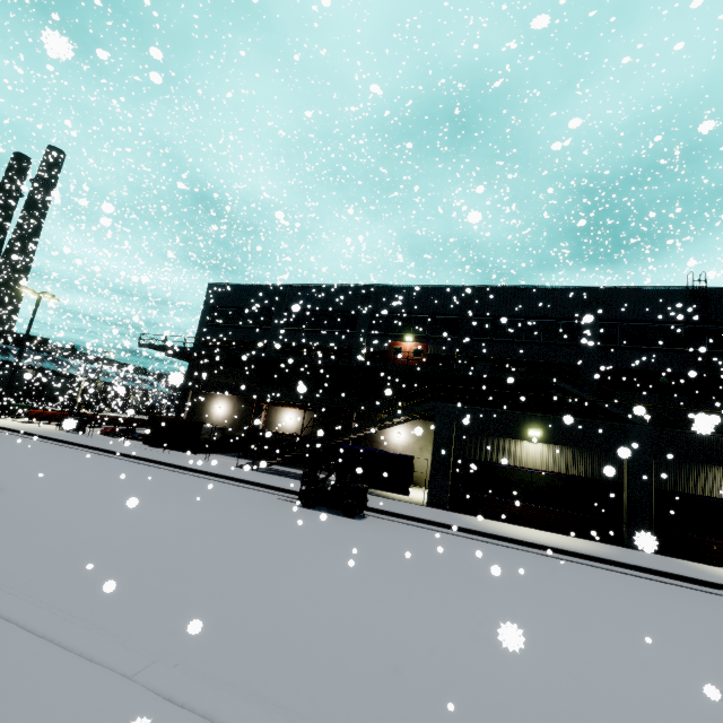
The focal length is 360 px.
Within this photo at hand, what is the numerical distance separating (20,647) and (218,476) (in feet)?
45.3

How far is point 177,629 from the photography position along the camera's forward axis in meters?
5.17

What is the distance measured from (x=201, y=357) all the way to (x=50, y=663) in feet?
105

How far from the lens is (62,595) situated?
5.60m

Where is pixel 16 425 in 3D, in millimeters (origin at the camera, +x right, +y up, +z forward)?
(-23420, -4331, 24531)

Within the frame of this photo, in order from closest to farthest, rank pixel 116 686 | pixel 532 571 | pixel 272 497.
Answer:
pixel 116 686, pixel 532 571, pixel 272 497

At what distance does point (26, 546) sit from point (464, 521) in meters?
13.6

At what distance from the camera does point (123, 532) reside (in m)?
8.62

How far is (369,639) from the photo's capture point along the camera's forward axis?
5.65 m

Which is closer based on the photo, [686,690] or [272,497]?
[686,690]

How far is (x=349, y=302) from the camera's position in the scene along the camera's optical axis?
99.3 feet

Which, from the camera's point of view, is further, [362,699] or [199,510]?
[199,510]

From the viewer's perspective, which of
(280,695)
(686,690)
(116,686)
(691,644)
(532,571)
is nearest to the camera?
(116,686)

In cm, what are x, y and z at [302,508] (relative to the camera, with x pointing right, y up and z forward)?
(-227, -565, 1384)

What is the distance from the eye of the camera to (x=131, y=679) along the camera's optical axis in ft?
12.3

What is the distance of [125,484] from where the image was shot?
535 inches

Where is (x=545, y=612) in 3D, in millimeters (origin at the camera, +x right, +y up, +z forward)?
(3894, -5332, 7668)

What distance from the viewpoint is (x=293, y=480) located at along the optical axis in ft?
61.2

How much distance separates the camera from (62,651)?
4.02 meters

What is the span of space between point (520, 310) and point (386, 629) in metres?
24.2

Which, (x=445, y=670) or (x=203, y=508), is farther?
(x=203, y=508)

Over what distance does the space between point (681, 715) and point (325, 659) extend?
495cm

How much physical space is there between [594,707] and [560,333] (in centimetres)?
2359
